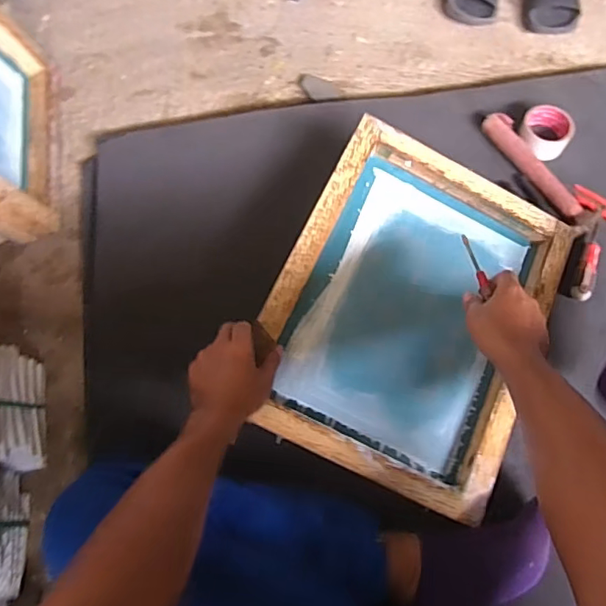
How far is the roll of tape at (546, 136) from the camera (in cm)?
96.1
